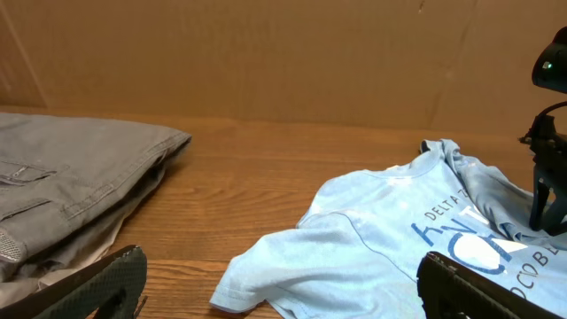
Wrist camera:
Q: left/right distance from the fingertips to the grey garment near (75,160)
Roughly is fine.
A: Left 0.23 m.
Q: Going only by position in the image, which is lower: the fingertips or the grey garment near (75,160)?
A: The fingertips.
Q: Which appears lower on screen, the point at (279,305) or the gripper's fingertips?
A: The point at (279,305).
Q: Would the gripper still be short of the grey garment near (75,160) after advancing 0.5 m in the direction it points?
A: No.
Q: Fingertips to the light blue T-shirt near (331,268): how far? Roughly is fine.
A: About 0.21 m.
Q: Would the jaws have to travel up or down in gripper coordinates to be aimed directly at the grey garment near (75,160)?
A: Down.
